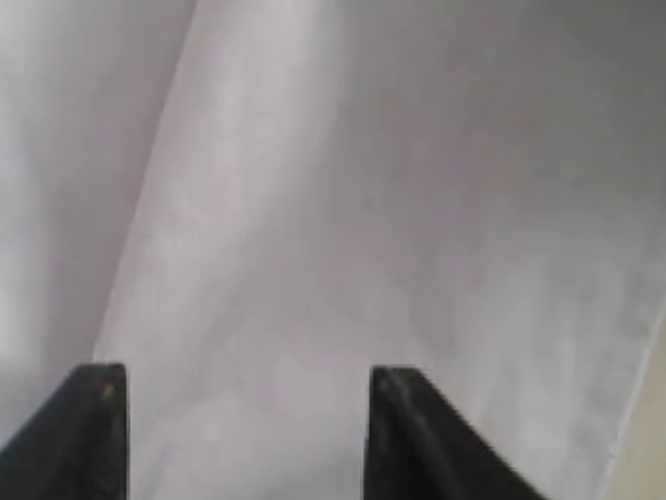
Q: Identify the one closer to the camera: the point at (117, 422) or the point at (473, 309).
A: The point at (117, 422).
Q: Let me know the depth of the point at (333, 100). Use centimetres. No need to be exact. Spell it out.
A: Twenty-one centimetres.
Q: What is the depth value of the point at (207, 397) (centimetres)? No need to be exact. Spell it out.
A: Twenty-two centimetres.
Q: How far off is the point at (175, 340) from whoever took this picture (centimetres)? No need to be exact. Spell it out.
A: Twenty-two centimetres.
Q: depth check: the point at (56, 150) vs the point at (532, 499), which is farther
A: The point at (56, 150).
